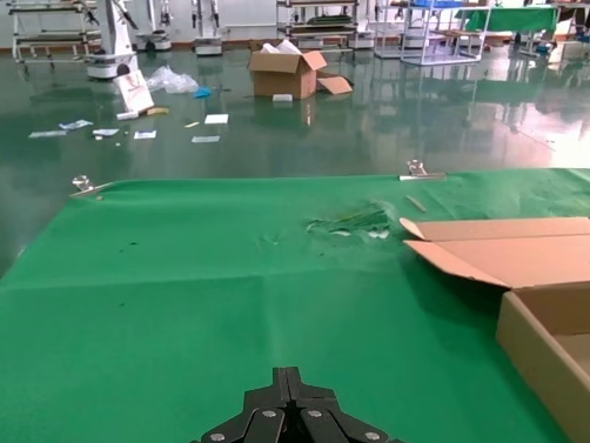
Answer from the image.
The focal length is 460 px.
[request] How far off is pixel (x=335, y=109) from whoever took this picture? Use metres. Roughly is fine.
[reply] 3.65 metres
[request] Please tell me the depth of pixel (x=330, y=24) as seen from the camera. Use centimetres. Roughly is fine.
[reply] 492 centimetres
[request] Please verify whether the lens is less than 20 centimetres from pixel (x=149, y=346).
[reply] nope
